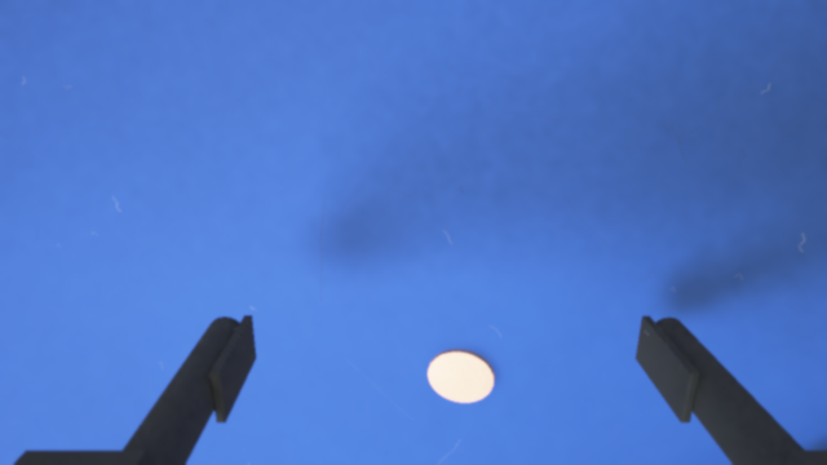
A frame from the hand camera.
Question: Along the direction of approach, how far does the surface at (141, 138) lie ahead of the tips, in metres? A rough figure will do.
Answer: 0.03 m

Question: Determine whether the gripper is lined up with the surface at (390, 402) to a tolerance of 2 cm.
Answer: No

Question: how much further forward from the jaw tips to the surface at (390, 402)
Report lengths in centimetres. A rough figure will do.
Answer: 4 cm

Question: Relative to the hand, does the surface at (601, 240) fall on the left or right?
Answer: Right

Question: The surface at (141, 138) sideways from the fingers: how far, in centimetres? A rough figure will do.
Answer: 9 cm left

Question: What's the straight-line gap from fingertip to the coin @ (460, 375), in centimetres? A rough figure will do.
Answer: 4 cm

